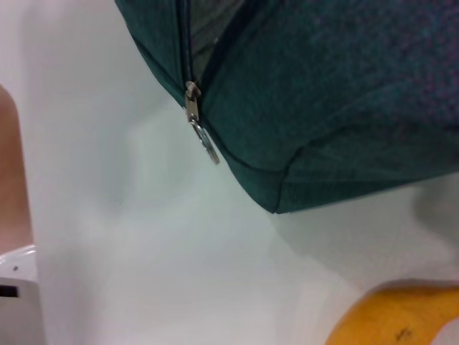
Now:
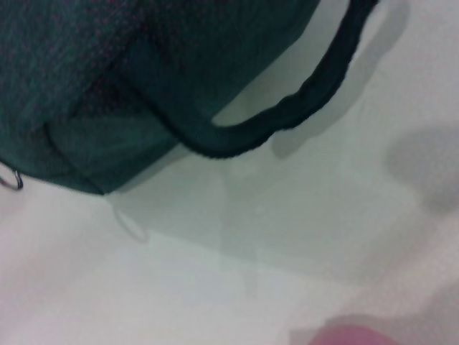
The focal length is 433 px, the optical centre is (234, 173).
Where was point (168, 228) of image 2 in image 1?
[327, 283]
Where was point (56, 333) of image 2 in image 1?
out of view
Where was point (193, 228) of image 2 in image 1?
[357, 296]
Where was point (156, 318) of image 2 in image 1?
out of view
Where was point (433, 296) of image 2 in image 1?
out of view
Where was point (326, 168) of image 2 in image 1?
out of view
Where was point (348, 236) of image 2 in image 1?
out of view
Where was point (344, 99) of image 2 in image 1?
out of view
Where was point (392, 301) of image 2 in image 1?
out of view
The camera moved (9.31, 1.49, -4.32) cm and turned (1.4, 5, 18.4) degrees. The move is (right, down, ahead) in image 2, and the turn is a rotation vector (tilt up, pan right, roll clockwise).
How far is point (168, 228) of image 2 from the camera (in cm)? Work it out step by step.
Same point in image 1: (327, 283)
Lens distortion: small
Corrected for the turn = (327, 283) rotated by (-1.4, -5, -18.4) degrees = (320, 263)
Disparity in x = 320 - 168 = 152 px
Pixels from centre = 320 - 234 = 86 px
Depth = (focal length · move right - pixels from centre · move ahead) / disparity = (433 · 9.31 - 86 · (-4.32)) / 152 = (4031.23 - (-371.52)) / 152 = 4402.75 / 152 = 29.0 cm
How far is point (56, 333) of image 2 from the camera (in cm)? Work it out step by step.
Same point in image 1: out of view, so can't triangulate
Depth ≈ 28.3 cm
